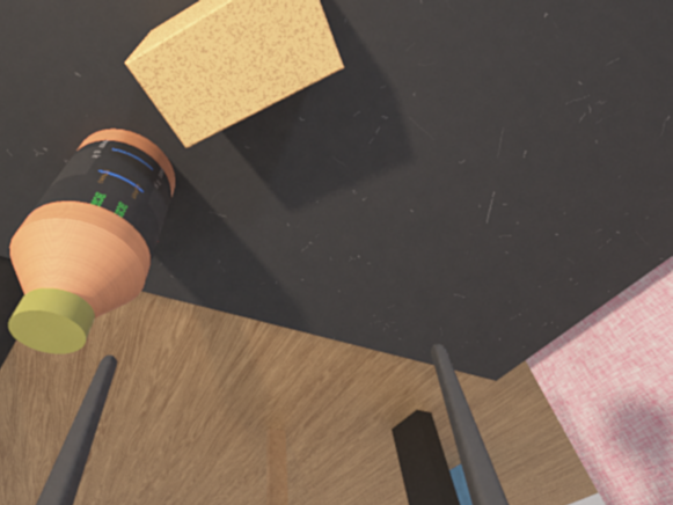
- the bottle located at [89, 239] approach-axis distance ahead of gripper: 71 millimetres
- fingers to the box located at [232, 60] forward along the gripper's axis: 122 millimetres
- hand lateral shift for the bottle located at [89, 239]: left by 87 millimetres
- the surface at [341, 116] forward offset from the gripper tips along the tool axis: 177 millimetres
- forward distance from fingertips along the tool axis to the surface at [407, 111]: 179 millimetres
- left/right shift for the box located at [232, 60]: left by 19 millimetres
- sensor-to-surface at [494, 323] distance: 411 millimetres
